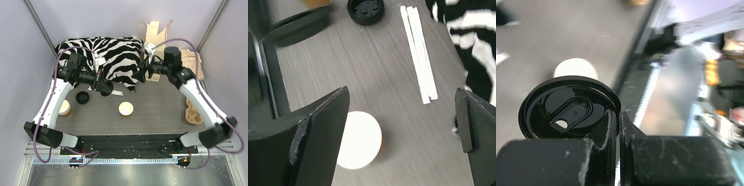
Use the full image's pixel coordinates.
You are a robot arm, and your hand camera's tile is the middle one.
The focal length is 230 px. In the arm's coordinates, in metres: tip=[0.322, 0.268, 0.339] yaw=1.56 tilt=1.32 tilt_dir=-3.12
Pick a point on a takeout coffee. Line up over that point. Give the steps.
Takeout coffee: pixel (357, 139)
Spot straight below the gripper: (421, 149)
Offset right in the image ≈ -0.101 m
Offset up in the image ≈ 0.006 m
Image right, in the arm's axes = (cos(yaw), sin(yaw)) = (cos(1.56), sin(1.56)) = (0.011, 1.000)
Image up, in the arm's axes = (-sin(yaw), cos(yaw)) = (-1.000, 0.011)
Move = offset right × image right + offset up × image up = -0.101 × (0.011, 1.000) + 0.006 × (-1.000, 0.011) = (-0.007, -0.101) m
New position = tip + move = (0.322, 0.268) + (-0.007, -0.101) = (0.315, 0.167) m
Distance to move = √((-0.007)² + (-0.101)²) = 0.101 m
Already lined up (within 0.02 m)? 0.101 ≥ 0.02, so no
